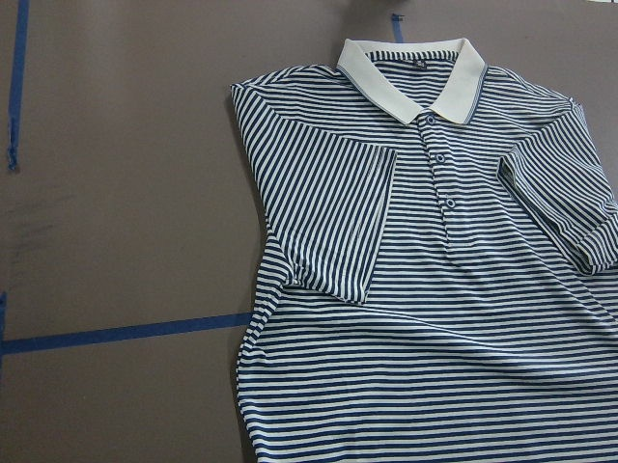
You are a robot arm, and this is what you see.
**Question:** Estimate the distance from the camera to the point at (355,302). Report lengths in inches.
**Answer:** 15.2

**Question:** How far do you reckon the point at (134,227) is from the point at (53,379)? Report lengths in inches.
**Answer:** 5.1

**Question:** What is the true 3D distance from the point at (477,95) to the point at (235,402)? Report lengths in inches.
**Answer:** 16.6

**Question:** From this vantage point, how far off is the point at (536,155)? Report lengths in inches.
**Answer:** 19.7

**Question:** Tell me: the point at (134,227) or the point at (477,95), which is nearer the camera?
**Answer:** point at (134,227)

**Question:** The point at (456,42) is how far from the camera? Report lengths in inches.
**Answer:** 21.5

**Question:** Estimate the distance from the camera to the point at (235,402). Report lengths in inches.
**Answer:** 13.6

